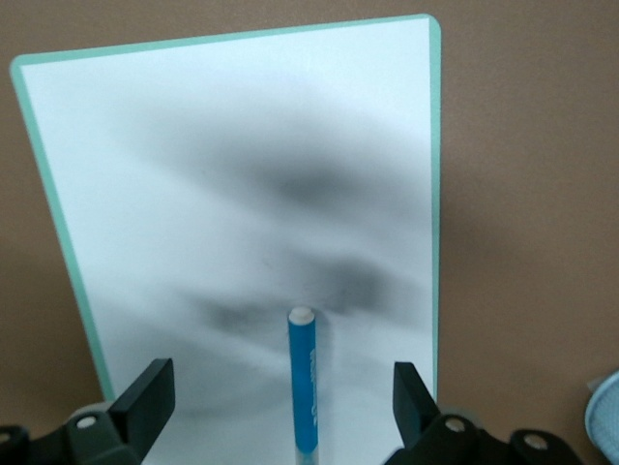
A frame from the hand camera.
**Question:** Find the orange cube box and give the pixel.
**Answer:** I don't see an orange cube box.

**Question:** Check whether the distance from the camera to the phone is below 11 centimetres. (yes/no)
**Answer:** I'd need a view that shows the phone, and this one doesn't.

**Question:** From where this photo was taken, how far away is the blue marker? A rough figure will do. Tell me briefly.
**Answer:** 23 centimetres, roughly.

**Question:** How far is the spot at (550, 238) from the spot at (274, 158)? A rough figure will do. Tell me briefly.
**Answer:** Close to 16 centimetres.

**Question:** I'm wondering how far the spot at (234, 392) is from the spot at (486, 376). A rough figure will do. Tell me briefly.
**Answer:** roughly 16 centimetres

